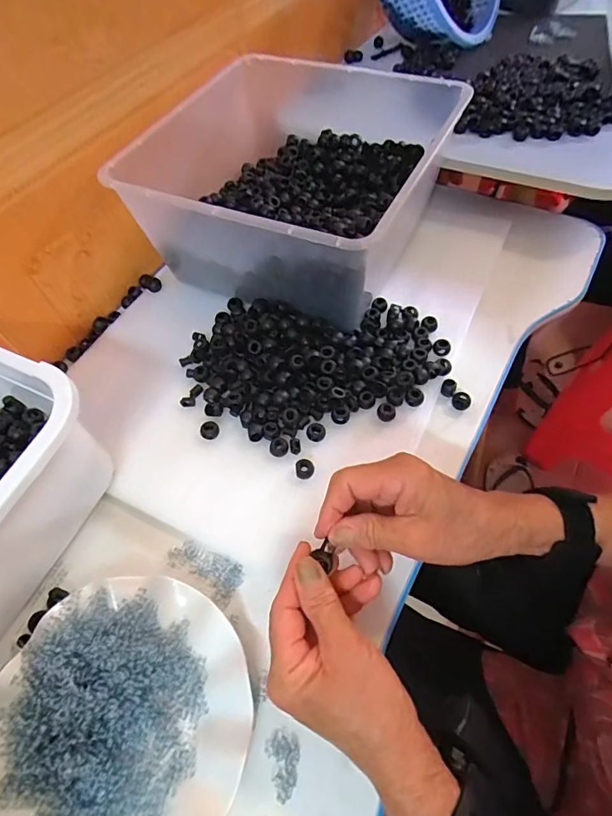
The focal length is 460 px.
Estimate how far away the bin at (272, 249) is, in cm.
52.4
